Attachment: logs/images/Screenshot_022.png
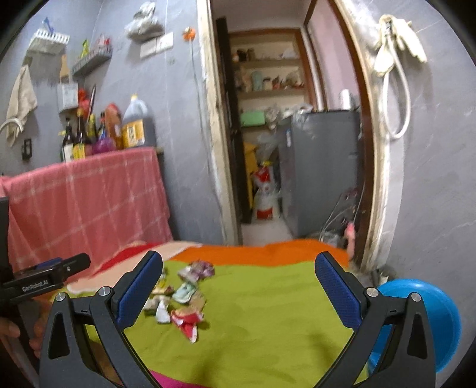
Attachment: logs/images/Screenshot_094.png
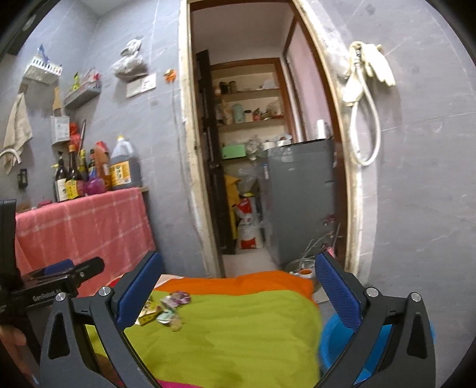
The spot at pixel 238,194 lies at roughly one thousand seven hundred fifty-four millimetres from the camera.
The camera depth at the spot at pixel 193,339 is two hundred eighteen millimetres.
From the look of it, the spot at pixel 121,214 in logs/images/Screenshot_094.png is five hundred thirty-two millimetres from the camera.
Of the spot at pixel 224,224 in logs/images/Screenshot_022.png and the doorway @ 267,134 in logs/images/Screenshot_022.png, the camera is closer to the spot at pixel 224,224 in logs/images/Screenshot_022.png.
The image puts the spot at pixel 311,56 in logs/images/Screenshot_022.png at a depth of one thousand three hundred sixty-six millimetres.
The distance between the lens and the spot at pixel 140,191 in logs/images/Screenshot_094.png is six hundred seventy-four millimetres.
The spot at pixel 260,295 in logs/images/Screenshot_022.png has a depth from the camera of two hundred twenty-three millimetres.
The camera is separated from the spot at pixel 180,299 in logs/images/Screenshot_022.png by two hundred thirty millimetres.
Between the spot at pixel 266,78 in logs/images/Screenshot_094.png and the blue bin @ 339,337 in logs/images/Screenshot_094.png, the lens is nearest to the blue bin @ 339,337 in logs/images/Screenshot_094.png.
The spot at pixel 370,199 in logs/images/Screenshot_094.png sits six hundred ninety-four millimetres from the camera.
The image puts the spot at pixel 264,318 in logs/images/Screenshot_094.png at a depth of two hundred forty-two millimetres.
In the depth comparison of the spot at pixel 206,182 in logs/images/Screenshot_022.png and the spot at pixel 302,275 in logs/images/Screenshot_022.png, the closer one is the spot at pixel 302,275 in logs/images/Screenshot_022.png.
